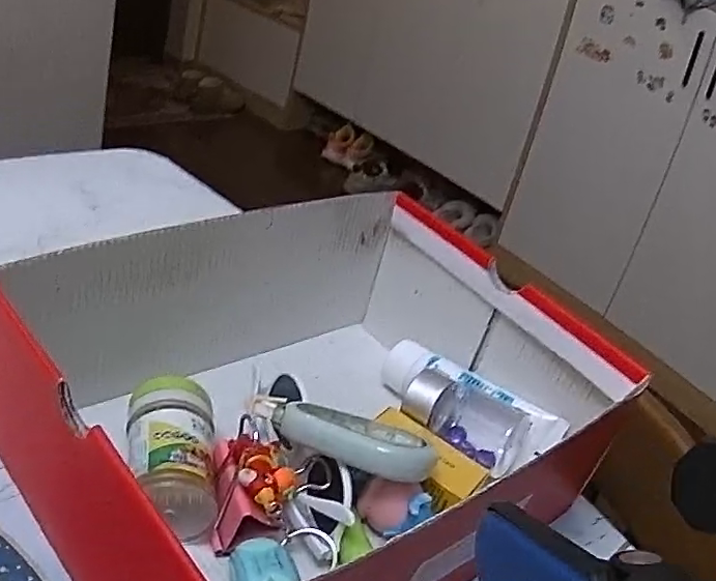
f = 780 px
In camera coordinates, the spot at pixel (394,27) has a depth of 2.38 m.
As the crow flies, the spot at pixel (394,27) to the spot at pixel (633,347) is 1.21 m.
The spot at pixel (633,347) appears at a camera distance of 2.03 m.
